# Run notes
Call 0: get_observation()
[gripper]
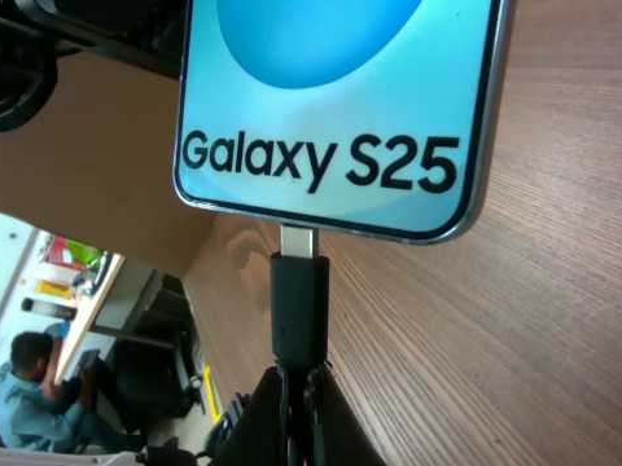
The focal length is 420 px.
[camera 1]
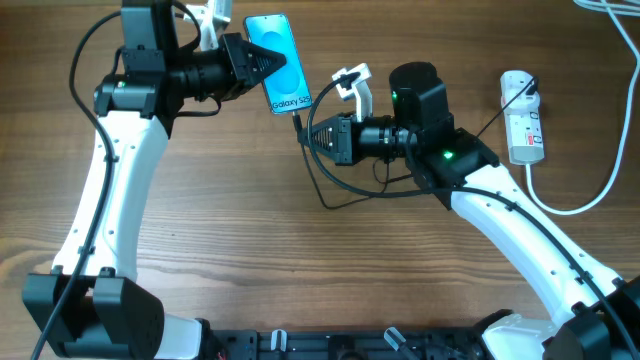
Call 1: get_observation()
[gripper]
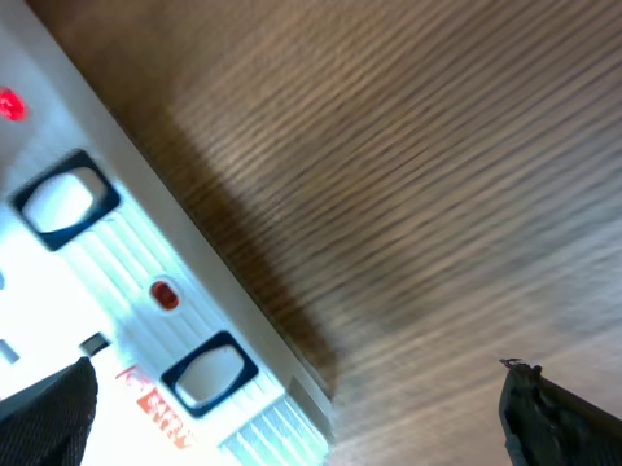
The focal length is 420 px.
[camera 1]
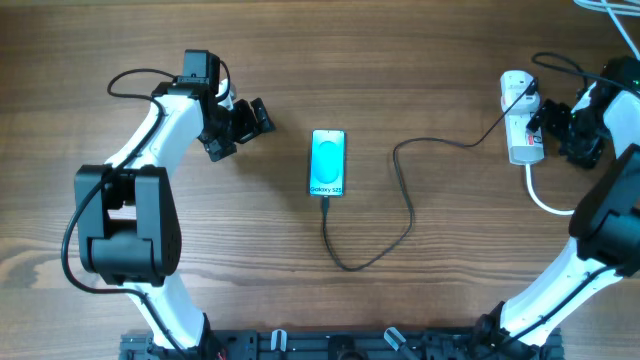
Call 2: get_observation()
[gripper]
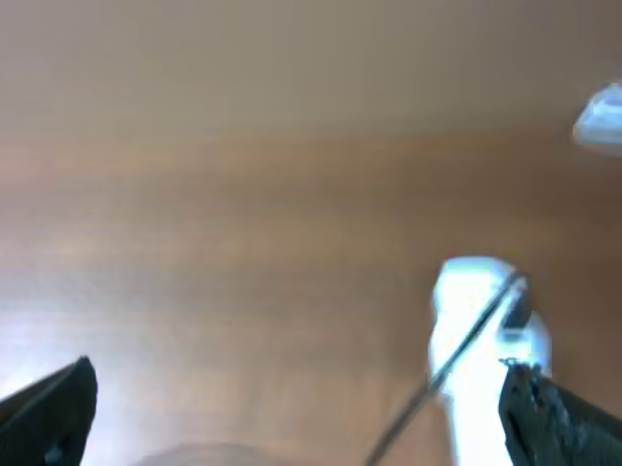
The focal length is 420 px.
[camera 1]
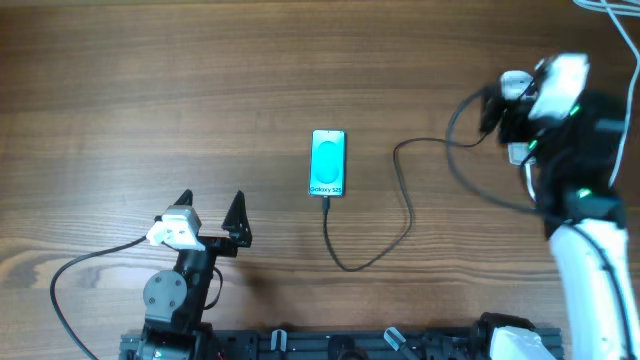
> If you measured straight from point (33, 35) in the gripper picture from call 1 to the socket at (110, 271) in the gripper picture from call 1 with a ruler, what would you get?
Around 57 millimetres.
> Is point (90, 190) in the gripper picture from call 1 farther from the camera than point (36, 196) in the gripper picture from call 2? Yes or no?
No.
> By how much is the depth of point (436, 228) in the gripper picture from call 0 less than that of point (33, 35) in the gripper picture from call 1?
27 millimetres.
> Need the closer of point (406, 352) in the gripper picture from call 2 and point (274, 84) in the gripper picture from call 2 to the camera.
Point (406, 352) in the gripper picture from call 2.
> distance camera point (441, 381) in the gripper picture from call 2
Around 319 millimetres.
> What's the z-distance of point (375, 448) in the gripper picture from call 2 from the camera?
Around 295 millimetres.
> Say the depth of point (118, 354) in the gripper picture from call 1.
Around 101 millimetres.
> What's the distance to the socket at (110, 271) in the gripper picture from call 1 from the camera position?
Around 97 millimetres.
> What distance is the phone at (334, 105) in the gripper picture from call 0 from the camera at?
Around 76 millimetres.
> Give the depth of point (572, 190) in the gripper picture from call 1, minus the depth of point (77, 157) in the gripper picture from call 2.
-426 millimetres.
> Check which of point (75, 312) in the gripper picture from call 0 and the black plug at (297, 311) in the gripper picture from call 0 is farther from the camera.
Point (75, 312) in the gripper picture from call 0.
